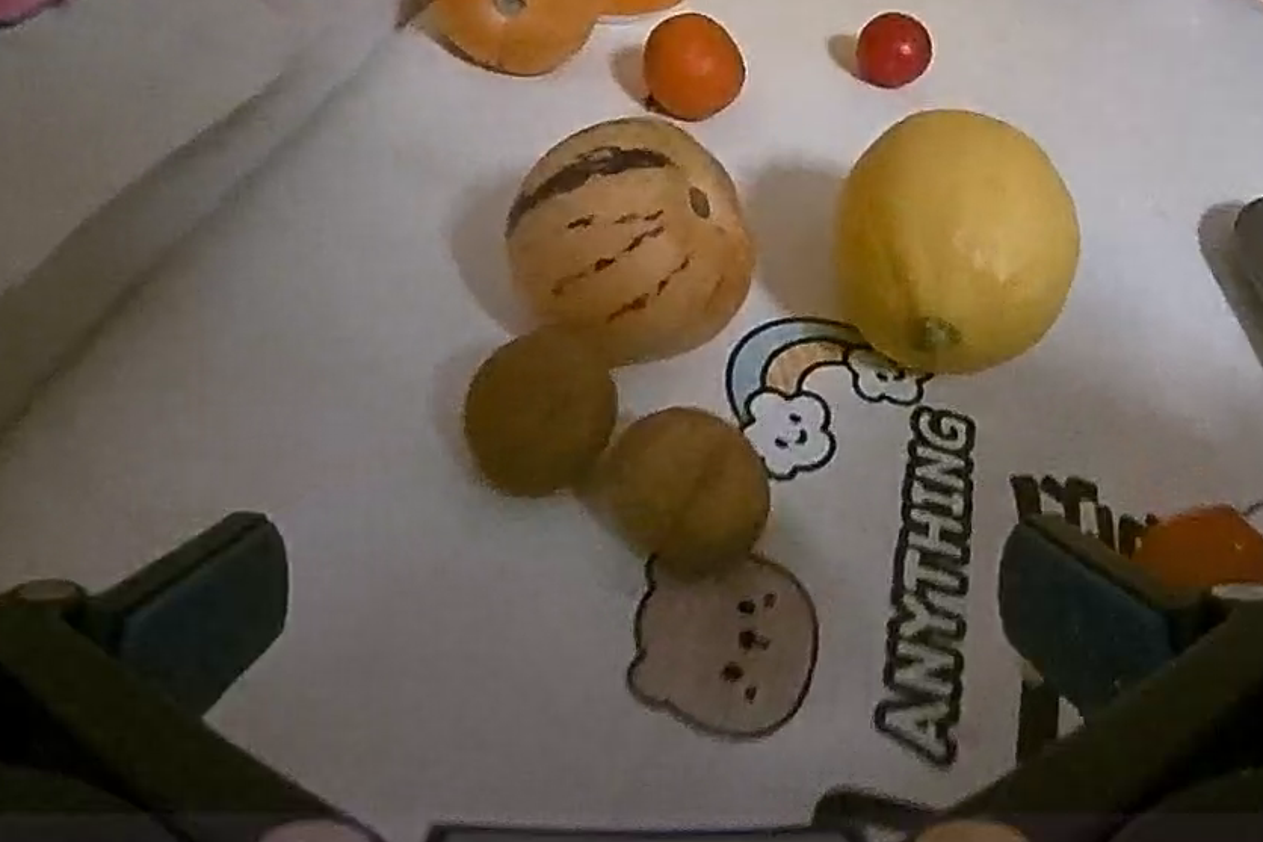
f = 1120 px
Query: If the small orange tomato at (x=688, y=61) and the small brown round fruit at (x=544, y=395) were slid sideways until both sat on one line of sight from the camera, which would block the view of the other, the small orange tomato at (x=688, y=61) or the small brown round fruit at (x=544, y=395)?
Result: the small brown round fruit
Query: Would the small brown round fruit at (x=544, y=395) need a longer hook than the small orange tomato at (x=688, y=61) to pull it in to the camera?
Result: no
